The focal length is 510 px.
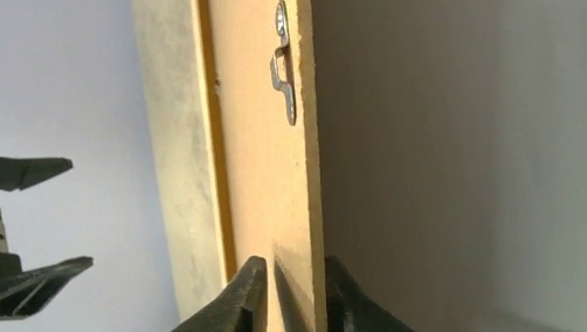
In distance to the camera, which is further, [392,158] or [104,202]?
[104,202]

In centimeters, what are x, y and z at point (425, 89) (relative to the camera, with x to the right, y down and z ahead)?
(4.6, -2.7, 18.2)

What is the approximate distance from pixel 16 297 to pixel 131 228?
0.40m

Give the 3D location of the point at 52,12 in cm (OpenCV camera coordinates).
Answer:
(-34.9, -22.1, 75.7)

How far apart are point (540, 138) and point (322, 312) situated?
0.08 metres

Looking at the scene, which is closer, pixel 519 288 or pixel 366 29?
pixel 519 288

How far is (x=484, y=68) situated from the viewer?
0.510 feet

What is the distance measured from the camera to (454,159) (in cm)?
17.2

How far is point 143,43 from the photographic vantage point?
0.71m

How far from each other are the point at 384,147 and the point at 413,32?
48 millimetres

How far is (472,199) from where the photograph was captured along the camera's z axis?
0.544 feet

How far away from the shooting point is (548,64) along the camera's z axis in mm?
135

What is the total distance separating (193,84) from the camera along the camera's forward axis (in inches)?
19.09

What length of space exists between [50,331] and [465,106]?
30.76 inches

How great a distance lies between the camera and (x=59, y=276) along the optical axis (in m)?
0.41

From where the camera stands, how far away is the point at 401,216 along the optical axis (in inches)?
8.01

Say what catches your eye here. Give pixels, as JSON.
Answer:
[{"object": "bent metal clip", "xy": [284, 78]}]

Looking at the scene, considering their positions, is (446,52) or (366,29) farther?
(366,29)
